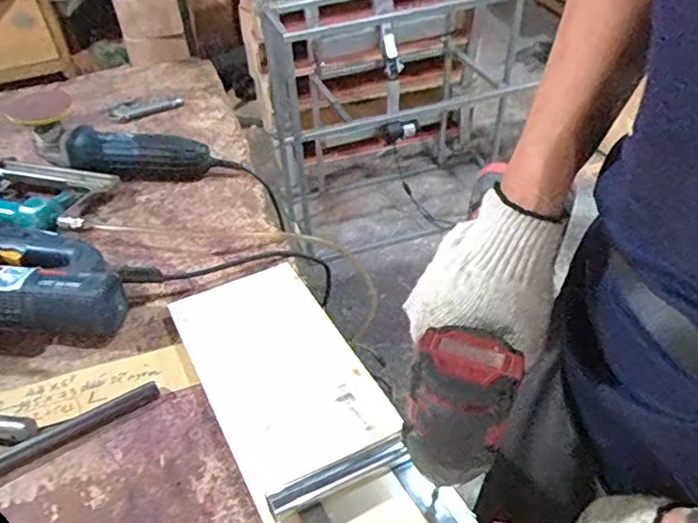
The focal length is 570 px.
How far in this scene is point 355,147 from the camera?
6.768ft

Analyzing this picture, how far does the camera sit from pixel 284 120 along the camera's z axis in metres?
1.811

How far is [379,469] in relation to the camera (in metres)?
0.449

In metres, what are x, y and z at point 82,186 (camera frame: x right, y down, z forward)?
(-0.363, -0.101, 0.762)

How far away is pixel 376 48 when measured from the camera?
1780mm

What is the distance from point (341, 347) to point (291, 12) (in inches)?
48.71

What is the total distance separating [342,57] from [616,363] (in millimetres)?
1546

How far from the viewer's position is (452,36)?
182.3 centimetres

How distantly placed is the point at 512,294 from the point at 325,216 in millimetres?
1568

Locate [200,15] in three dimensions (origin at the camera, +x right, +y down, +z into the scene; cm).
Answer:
(-62.1, -101.8, 242.8)

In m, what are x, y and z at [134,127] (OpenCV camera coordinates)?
(-0.351, -0.217, 0.928)

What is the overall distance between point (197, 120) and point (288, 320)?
1.624 feet

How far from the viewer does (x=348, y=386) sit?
20.64 inches

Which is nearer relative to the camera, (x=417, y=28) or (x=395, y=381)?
(x=395, y=381)

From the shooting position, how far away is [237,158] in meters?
0.842

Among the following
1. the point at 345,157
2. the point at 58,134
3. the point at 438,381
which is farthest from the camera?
the point at 345,157

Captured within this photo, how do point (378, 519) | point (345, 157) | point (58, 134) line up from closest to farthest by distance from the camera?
point (378, 519) < point (58, 134) < point (345, 157)

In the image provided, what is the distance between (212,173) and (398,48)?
3.449ft

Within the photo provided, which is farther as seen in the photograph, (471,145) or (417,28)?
(471,145)

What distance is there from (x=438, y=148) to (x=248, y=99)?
0.916m

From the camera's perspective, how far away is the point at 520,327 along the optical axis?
35.9 centimetres

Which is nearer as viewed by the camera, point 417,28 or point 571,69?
point 571,69

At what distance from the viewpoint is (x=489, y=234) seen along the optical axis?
36.5 centimetres
